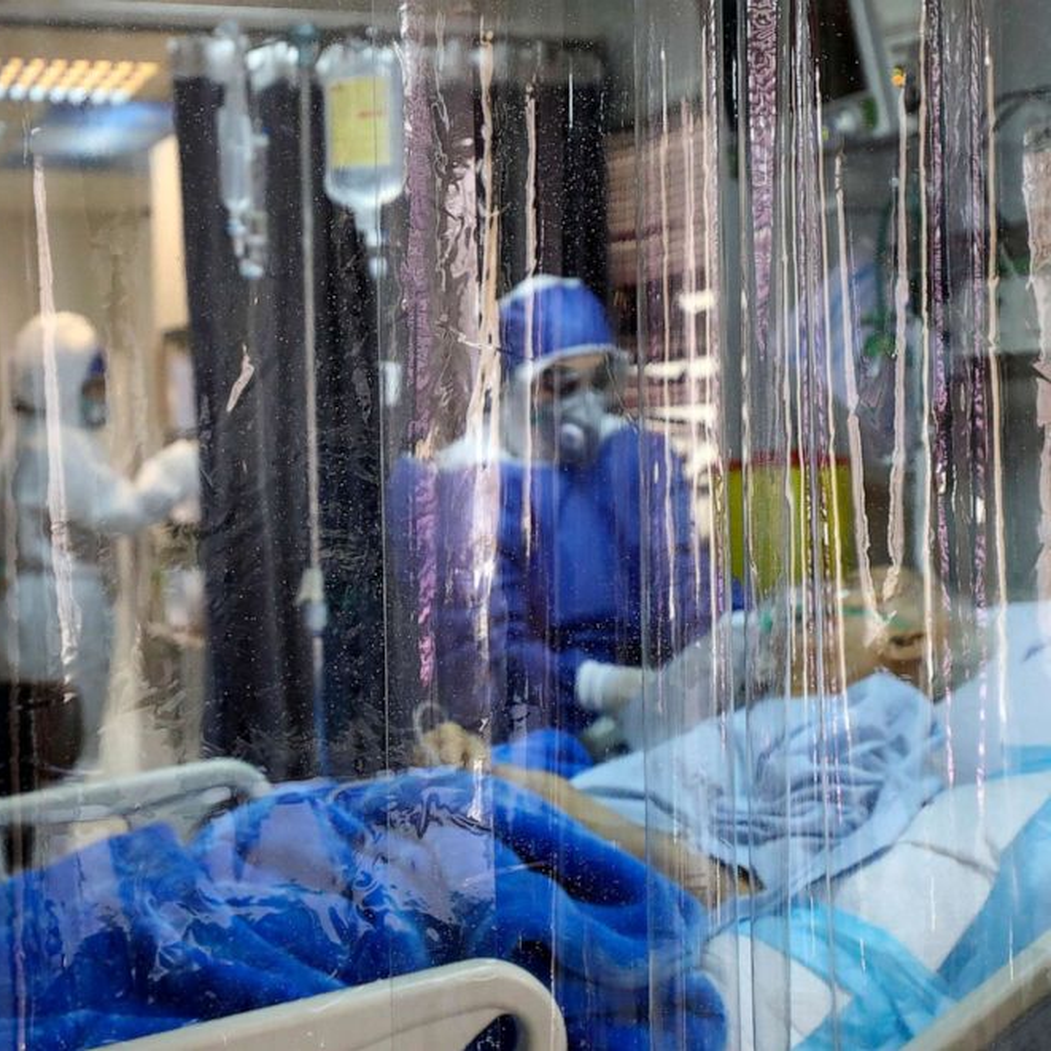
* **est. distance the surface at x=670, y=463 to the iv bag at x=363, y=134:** 0.66 metres
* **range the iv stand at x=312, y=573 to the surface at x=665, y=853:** 0.67 metres
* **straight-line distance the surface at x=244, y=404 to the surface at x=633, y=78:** 0.76 metres
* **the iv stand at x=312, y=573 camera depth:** 3.02 metres
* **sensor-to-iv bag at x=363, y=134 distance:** 3.01 metres
